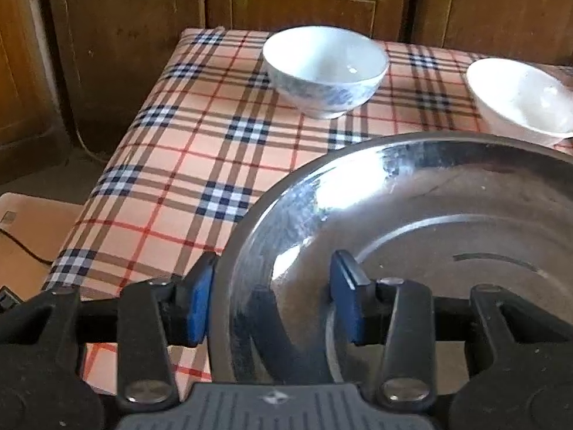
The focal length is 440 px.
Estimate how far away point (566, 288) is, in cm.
16.1
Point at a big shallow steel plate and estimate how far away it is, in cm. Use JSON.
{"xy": [448, 212], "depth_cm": 19.1}
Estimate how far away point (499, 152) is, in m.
0.193
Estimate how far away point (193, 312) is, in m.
0.103
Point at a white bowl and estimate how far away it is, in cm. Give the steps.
Location: (325, 68)
Endpoints: (267, 72), (385, 72)
Span in pixels = 385 − 267 = 118 px
Physical span ≈ 12.1 cm
Distance = focal length × physical span ÷ span in pixels = 440 × 12.1 ÷ 118 = 45.1 cm
